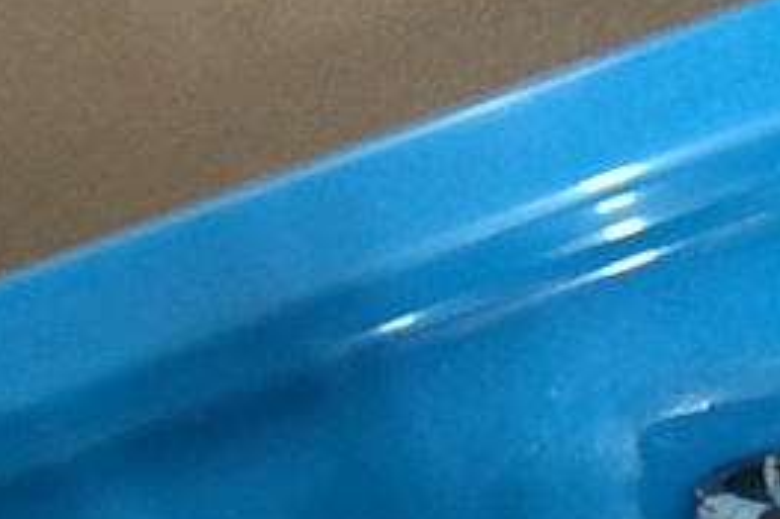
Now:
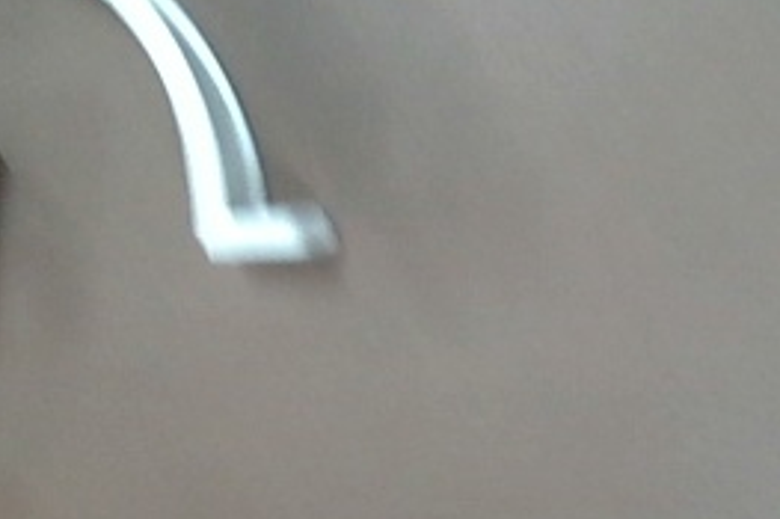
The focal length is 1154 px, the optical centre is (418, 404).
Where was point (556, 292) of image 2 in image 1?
out of view
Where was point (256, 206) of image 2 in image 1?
out of view
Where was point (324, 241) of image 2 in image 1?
out of view
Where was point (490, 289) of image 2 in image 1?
out of view
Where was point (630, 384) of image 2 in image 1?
out of view
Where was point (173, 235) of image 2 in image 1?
out of view
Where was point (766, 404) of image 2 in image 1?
out of view
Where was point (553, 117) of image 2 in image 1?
out of view
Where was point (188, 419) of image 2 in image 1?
out of view
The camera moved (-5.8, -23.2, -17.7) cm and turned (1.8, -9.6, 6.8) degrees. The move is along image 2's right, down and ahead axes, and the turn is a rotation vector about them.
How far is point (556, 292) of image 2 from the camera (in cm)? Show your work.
Same point in image 1: out of view, so can't triangulate
Depth ~ 28.6 cm
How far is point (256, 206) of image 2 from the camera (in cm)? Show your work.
Same point in image 1: out of view, so can't triangulate
Depth ~ 28.8 cm
